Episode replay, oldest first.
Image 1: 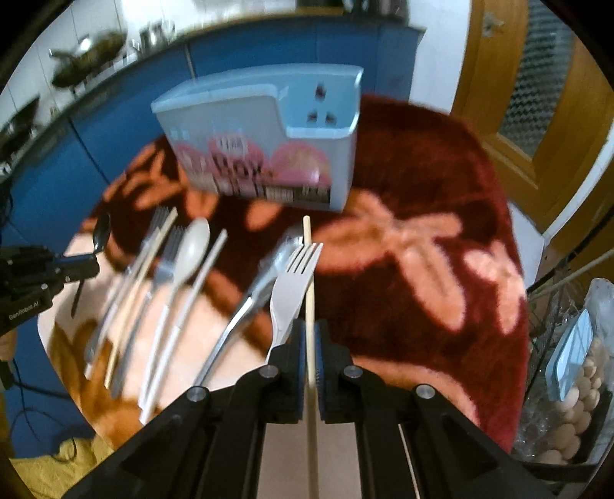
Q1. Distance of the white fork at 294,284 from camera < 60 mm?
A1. Nope

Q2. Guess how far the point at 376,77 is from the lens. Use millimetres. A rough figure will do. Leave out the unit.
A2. 878

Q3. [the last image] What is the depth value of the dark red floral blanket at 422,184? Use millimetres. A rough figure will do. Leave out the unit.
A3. 234

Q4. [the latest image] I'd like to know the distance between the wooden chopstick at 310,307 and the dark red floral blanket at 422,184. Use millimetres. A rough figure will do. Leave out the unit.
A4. 204

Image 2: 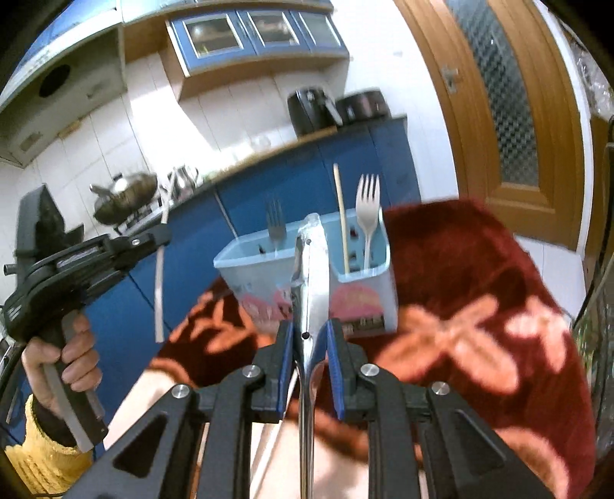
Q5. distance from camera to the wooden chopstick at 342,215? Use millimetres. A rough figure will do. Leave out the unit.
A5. 238

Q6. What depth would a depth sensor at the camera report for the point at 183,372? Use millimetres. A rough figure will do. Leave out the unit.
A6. 280

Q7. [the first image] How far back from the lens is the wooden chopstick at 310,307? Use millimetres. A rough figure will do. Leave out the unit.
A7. 126

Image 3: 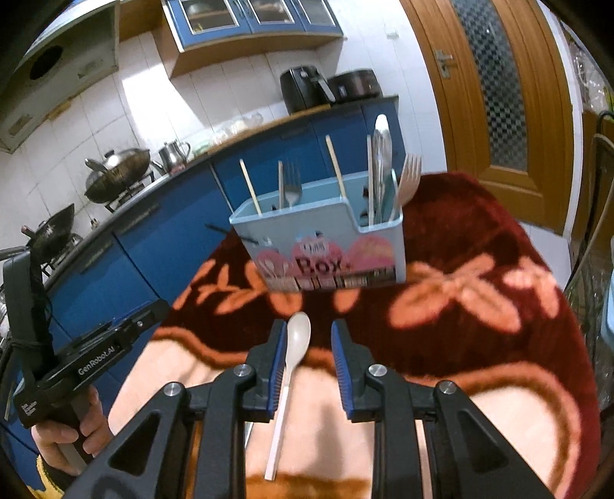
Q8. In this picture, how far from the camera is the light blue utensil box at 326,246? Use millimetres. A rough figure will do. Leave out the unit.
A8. 243

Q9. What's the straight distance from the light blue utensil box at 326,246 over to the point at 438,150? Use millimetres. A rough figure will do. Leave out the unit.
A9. 1440

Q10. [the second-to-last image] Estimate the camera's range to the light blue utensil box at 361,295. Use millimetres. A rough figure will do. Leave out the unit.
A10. 217

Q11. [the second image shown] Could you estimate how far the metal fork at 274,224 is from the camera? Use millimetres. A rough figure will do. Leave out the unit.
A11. 269

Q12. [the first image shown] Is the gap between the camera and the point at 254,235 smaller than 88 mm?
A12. Nope

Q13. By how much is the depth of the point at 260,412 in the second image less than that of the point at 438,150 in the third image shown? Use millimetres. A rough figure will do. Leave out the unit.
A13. 1128

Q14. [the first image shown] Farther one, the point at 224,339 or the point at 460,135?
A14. point at 460,135

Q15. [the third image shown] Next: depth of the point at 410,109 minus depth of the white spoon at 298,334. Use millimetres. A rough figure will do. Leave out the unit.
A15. 912

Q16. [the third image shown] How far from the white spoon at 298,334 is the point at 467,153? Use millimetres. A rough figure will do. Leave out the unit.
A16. 1472

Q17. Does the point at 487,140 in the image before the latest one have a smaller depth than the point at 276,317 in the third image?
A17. Nope

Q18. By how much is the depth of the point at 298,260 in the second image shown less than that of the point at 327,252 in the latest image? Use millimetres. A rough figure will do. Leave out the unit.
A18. 109

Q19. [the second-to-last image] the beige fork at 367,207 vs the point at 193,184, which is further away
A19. point at 193,184

